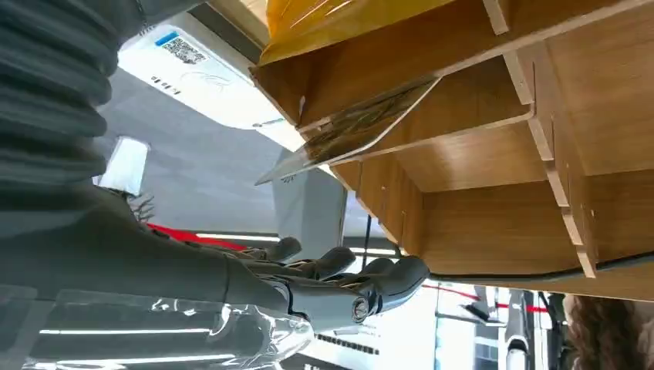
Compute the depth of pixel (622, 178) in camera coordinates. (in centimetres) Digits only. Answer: 16
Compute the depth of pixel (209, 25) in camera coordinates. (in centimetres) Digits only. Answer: 19
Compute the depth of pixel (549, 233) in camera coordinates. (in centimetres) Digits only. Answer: 18
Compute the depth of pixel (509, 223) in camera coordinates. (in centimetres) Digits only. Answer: 20
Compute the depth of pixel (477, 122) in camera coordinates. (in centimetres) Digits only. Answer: 12
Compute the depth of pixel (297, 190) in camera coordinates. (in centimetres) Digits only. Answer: 121
